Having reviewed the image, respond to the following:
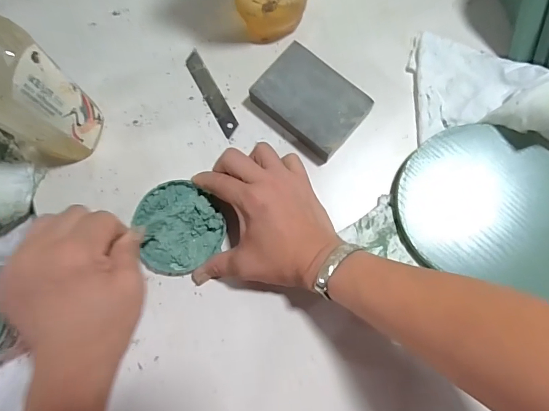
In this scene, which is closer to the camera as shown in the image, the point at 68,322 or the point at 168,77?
the point at 68,322

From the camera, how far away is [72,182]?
1.162ft

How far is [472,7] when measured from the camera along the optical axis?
0.404 m

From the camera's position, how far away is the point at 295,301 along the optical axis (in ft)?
1.106

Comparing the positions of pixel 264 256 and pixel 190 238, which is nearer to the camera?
pixel 264 256

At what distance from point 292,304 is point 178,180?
15.4 cm

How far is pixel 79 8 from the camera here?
40.1 centimetres

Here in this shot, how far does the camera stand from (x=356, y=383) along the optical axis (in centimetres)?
32.4

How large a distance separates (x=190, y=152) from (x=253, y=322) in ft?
0.558

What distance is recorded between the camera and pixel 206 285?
0.339 metres

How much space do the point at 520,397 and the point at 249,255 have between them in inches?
7.60

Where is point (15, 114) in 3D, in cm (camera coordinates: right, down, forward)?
(-18.3, -6.4, 26.6)

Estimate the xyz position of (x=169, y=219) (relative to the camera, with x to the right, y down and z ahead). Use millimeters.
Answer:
(-95, 13, 341)

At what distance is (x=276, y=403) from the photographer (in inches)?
12.65

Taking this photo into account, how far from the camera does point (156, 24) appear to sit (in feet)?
1.295

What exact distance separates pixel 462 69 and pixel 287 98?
181mm

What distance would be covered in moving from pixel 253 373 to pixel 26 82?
28.3 centimetres

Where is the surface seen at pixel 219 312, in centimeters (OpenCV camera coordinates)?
(-4.9, 9.5, 33.3)

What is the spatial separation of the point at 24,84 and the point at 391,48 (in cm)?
32.8

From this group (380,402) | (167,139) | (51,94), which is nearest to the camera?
(51,94)

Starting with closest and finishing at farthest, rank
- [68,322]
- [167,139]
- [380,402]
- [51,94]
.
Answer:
[68,322] → [51,94] → [380,402] → [167,139]

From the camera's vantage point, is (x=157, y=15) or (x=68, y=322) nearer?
(x=68, y=322)

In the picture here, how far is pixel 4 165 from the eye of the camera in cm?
32.6
